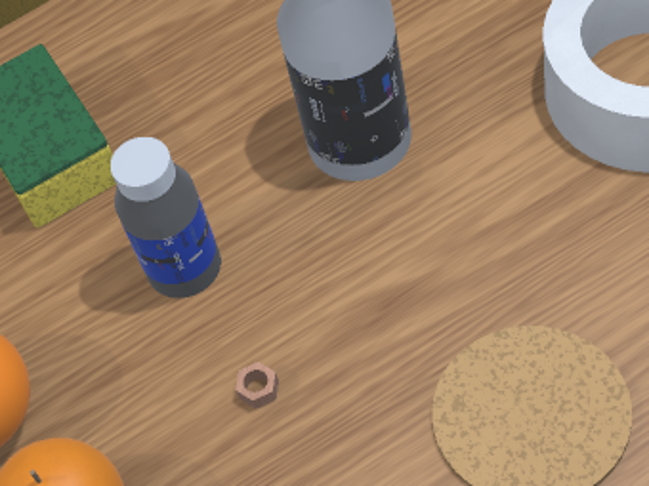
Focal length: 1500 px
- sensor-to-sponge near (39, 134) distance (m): 0.827
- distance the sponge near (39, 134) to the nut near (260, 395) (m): 0.201
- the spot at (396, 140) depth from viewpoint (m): 0.814
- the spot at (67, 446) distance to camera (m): 0.703
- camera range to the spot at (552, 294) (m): 0.773
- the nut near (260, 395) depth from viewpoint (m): 0.753
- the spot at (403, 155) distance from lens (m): 0.831
